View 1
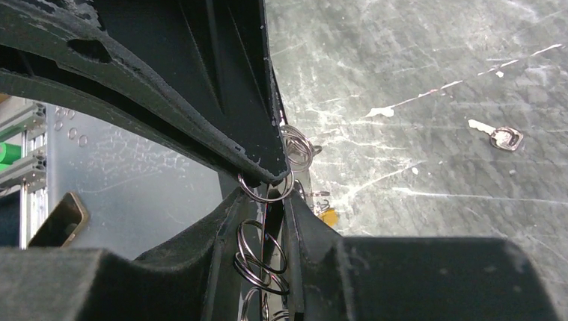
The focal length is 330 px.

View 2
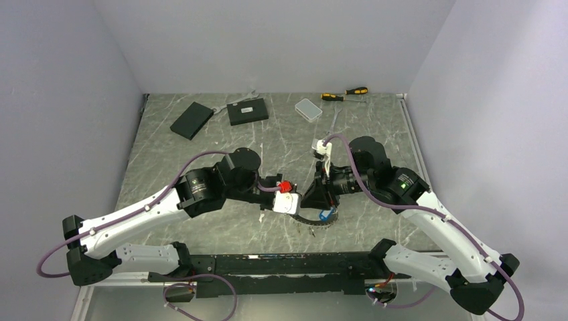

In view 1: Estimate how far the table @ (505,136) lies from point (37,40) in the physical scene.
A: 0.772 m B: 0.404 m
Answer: B: 0.404 m
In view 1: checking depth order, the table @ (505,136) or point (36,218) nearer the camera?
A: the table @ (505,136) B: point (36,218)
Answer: A: the table @ (505,136)
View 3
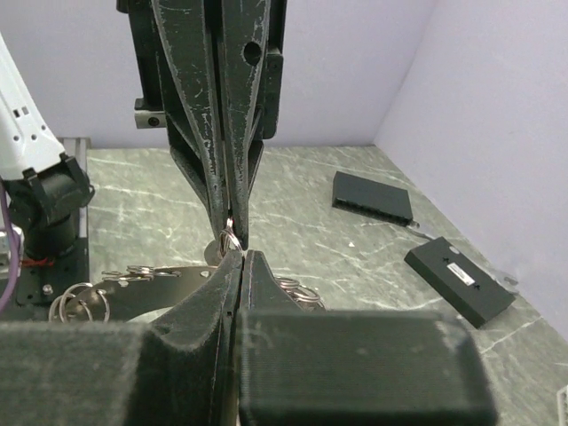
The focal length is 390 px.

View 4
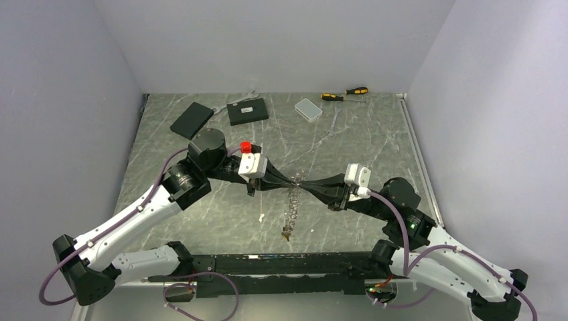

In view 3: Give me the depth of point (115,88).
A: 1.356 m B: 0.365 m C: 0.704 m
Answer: C: 0.704 m
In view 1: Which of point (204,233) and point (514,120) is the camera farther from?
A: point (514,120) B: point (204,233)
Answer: A: point (514,120)
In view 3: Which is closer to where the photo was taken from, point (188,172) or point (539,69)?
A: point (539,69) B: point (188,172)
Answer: B: point (188,172)
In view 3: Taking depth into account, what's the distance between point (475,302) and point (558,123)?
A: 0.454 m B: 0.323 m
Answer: B: 0.323 m
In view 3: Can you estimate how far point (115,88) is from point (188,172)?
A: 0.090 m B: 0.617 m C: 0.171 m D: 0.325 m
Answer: B: 0.617 m
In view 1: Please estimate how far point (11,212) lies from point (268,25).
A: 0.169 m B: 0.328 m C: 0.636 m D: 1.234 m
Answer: C: 0.636 m
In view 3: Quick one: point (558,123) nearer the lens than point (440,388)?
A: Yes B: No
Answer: B: No
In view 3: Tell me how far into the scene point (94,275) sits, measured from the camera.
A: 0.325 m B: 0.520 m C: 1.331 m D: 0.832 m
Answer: B: 0.520 m
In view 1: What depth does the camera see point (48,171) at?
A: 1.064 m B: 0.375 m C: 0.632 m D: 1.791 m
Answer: C: 0.632 m
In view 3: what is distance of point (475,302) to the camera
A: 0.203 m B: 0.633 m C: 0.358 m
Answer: B: 0.633 m
